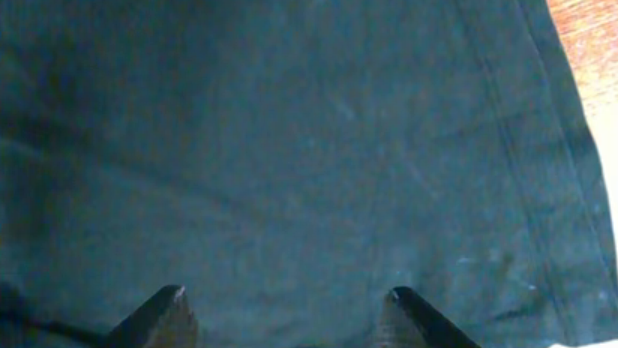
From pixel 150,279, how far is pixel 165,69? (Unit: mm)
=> Around 137 mm
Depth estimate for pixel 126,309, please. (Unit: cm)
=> Around 32.8 cm
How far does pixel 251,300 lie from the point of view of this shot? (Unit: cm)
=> Around 29.5 cm
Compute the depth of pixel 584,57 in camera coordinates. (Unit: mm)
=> Around 231 mm
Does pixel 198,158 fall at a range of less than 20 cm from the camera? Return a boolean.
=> False
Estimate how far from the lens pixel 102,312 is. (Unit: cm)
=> Around 33.5 cm
